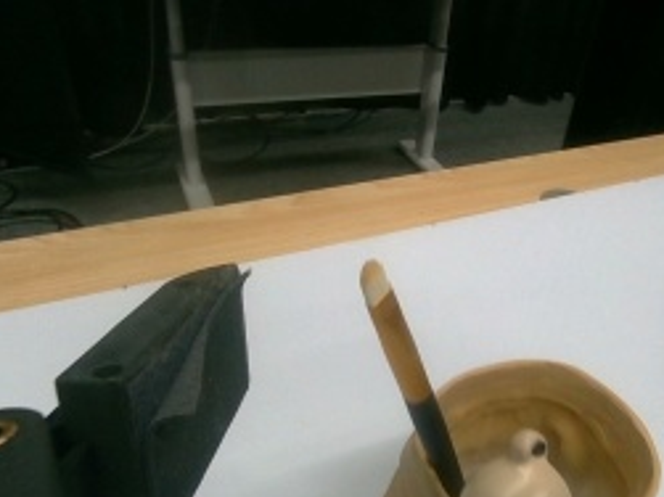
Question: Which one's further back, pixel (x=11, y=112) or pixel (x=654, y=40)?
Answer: Pixel (x=11, y=112)

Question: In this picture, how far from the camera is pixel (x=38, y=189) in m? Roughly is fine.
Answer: 1.8 metres

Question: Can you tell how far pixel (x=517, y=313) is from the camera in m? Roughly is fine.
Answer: 0.3 metres

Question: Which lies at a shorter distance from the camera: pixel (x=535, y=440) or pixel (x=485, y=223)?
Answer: Pixel (x=535, y=440)

